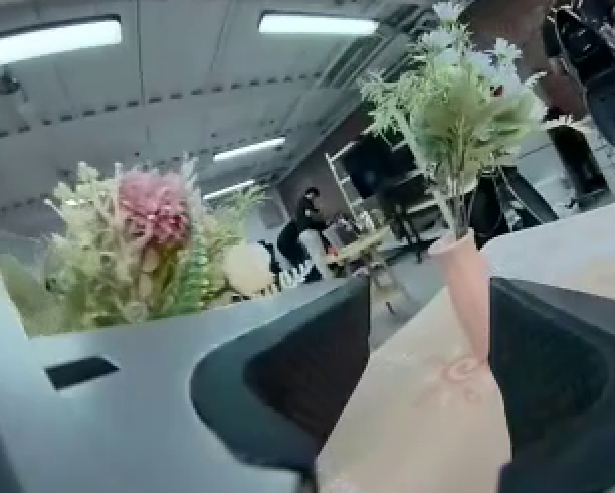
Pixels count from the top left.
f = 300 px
In this picture, how far from the camera is the vase at (469, 306)?
=> It's roughly 0.26 m from the lens.
How long would a straight line from the spot at (149, 123) to the vase at (469, 306) be?
=> Looks like 4.31 m.
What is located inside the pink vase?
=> A bunch of green foliage with small pale flowers is in the pink vase.
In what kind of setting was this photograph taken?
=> It was taken in a large indoor space resembling a workshop, with long ceiling lights.
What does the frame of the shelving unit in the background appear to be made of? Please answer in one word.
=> Metal
Looking at this photo, what's the depth of the spot at (547, 83)?
=> Depth: 2.04 m.
